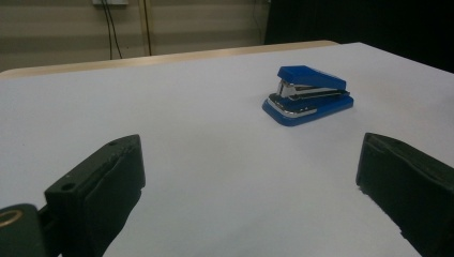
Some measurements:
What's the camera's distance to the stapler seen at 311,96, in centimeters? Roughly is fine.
Looks like 30 cm.
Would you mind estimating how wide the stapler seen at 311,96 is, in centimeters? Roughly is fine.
Around 7 cm, I'd say.
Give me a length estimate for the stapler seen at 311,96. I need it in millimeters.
Roughly 111 mm.
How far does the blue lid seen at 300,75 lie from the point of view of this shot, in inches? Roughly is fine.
About 11 in from the camera.
